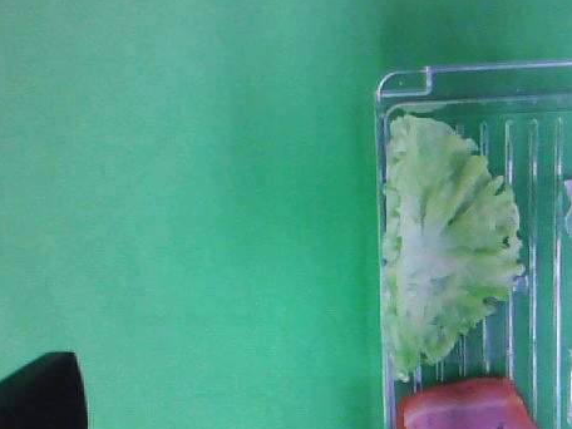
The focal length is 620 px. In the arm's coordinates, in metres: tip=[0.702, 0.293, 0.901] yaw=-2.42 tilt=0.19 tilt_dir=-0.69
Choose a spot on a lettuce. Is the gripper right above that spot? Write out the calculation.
Lettuce: pixel (452, 243)
Going straight down, the gripper lands at: (337, 232)
Error right in the picture ≈ 0.053 m
Error up in the picture ≈ -0.003 m
Picture right, in the arm's axes = (cos(yaw), sin(yaw)) = (cos(-2.42), sin(-2.42)) = (-0.751, -0.661)
Picture up, in the arm's axes = (-sin(yaw), cos(yaw)) = (0.661, -0.751)
Move = error right * picture right + error up * picture up = 0.053 * (-0.751, -0.661) + (-0.003) * (0.661, -0.751) = (-0.042, -0.033) m
Goal = tip + move = (0.702, 0.293) + (-0.042, -0.033) = (0.660, 0.260) m
Distance to move = sqrt((-0.042)^2 + (-0.033)^2) = 0.053 m
Lined up (within 0.02 m)? 0.053 >= 0.02, so no
